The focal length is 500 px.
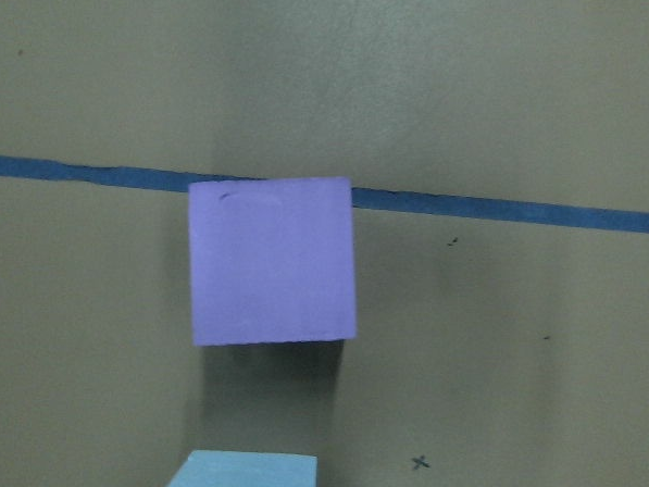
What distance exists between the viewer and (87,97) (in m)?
0.24

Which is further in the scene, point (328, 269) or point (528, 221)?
point (528, 221)

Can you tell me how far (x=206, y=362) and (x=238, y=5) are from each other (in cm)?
17.5

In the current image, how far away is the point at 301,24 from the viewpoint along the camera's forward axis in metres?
0.25

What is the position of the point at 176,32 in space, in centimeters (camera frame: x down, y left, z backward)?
(-10.4, 7.3, -24.7)

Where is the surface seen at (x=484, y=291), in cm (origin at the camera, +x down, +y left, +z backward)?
(2.3, -7.7, -24.2)

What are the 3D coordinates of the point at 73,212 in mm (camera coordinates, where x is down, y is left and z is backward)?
(-15, 121, -243)

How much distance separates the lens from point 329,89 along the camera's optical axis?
0.809 ft

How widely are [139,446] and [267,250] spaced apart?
12.6 centimetres

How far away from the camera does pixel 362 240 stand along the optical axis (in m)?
0.24

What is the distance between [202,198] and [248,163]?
6.5cm

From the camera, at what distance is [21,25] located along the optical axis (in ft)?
0.81

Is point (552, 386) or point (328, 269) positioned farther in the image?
point (552, 386)

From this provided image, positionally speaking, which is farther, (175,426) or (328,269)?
(175,426)

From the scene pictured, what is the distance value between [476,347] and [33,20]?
0.883 feet

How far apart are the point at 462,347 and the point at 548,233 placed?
70 mm

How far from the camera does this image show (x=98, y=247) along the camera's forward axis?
0.24 meters

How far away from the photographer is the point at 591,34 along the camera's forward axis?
249 millimetres

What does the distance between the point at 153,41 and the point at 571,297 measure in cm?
23.9

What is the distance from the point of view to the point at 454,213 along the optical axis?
24.4cm

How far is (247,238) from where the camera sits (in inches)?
7.21
